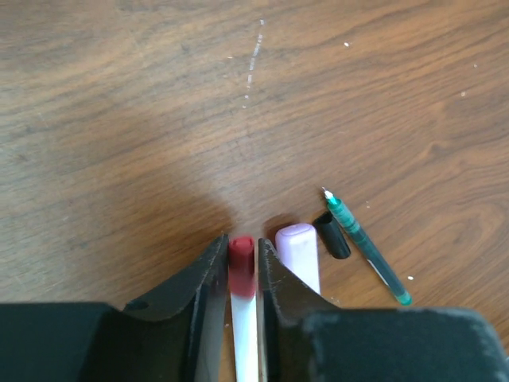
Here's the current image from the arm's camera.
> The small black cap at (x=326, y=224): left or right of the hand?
Confirmed: right.
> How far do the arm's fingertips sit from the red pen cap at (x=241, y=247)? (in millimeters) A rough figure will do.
About 8 millimetres from the red pen cap at (x=241, y=247).
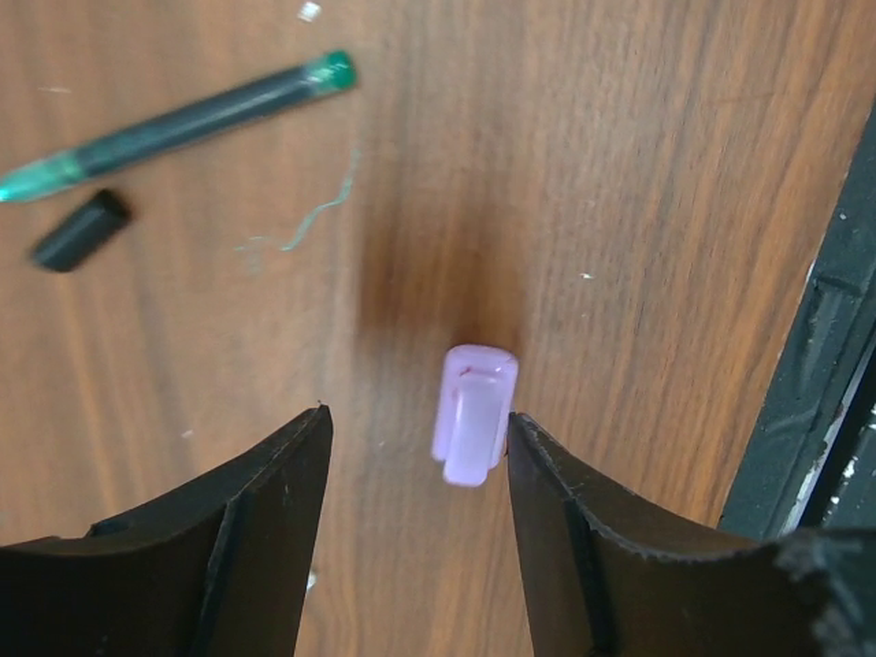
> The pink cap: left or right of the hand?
Confirmed: right.
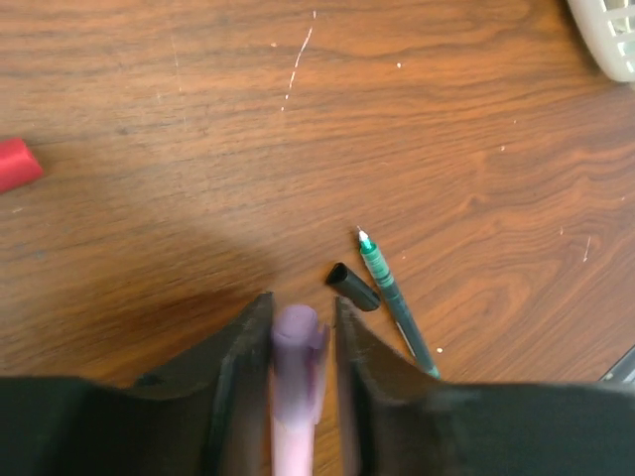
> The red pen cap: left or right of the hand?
Confirmed: left.
